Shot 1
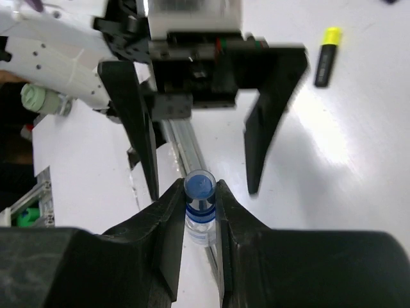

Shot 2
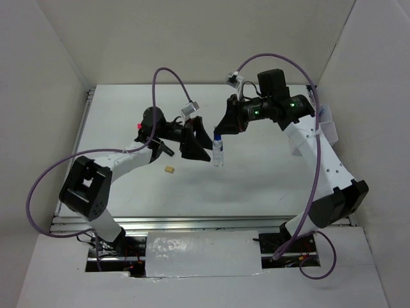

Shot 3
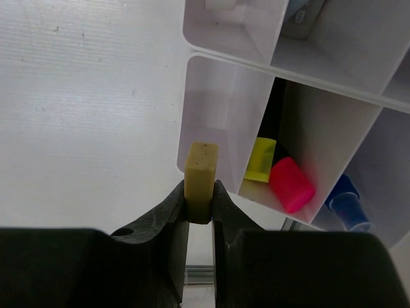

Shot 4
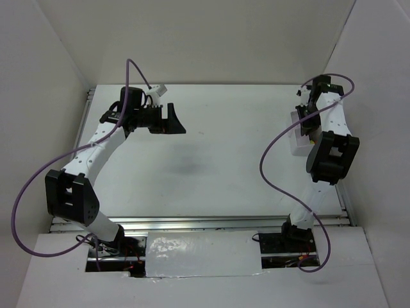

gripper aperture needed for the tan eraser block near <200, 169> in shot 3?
Approx. 1.4 cm
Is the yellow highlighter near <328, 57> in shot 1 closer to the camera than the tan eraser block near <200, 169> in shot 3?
No
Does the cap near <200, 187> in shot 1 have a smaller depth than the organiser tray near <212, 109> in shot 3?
Yes
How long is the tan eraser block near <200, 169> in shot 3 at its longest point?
Approx. 4.0 cm
